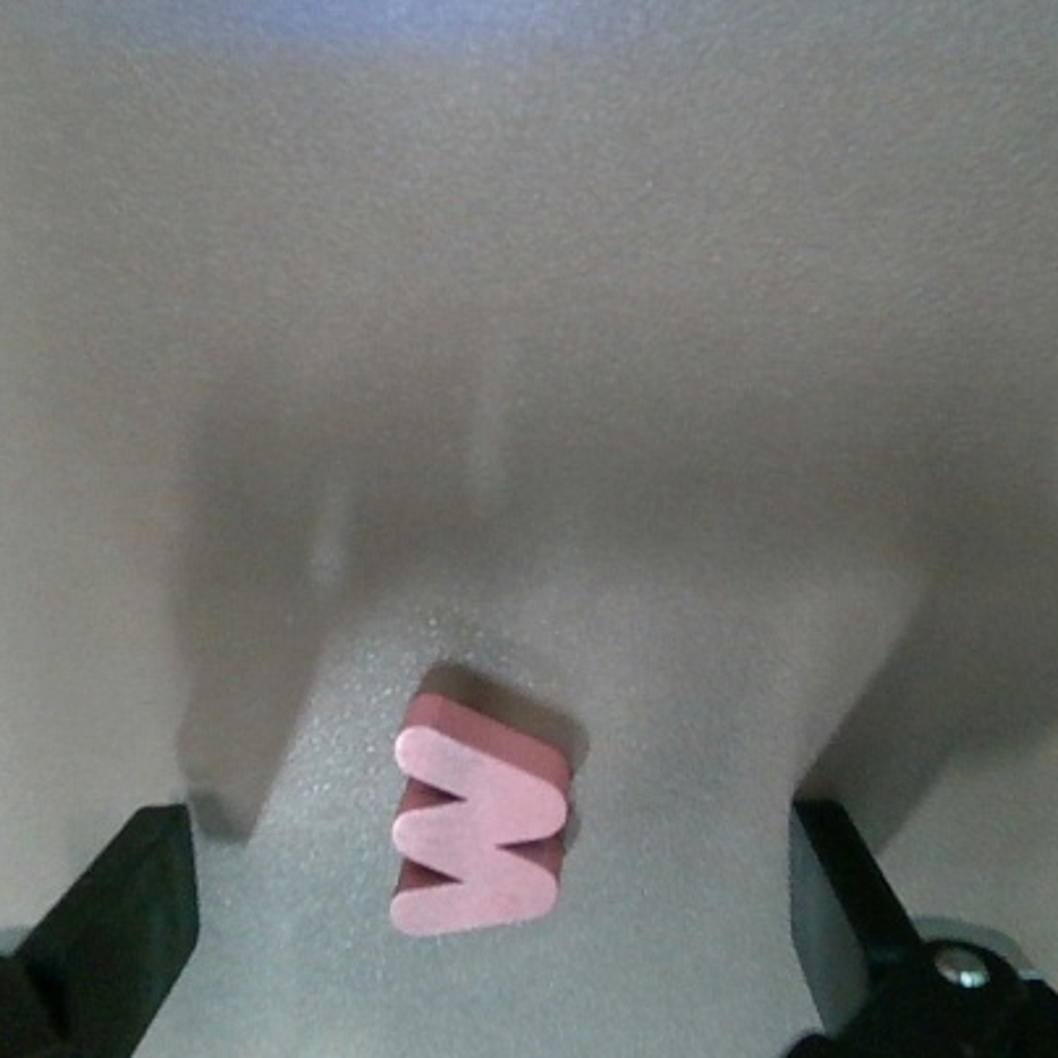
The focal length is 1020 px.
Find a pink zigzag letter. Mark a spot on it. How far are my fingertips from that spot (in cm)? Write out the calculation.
Where the fingertips would meet: at (494, 815), depth ≈ 16.4 cm
Pink zigzag letter: at (483, 815), depth ≈ 13.8 cm
Ahead = object depth − fingertip depth = 13.8 − 16.4 = -2.6 cm
Right of the fingertips ≈ 0.0 cm
Down from the fingertips ≈ -0.9 cm
Straight-line distance = √(ahead² + right² + down²) = √((-2.6)² + 0.0² + (-0.9)²) = 2.8 cm
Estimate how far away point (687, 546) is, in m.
0.132
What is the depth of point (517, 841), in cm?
14.2
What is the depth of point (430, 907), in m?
0.145
